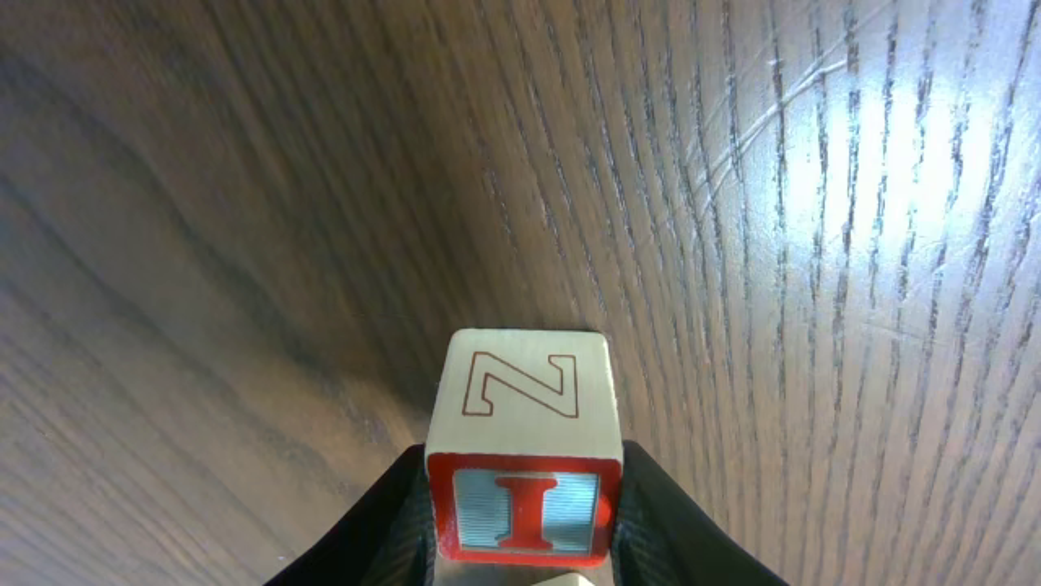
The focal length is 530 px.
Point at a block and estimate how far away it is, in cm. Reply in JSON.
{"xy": [526, 433], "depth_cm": 8.0}
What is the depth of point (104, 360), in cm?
11.2
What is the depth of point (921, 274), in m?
0.091
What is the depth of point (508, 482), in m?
0.079
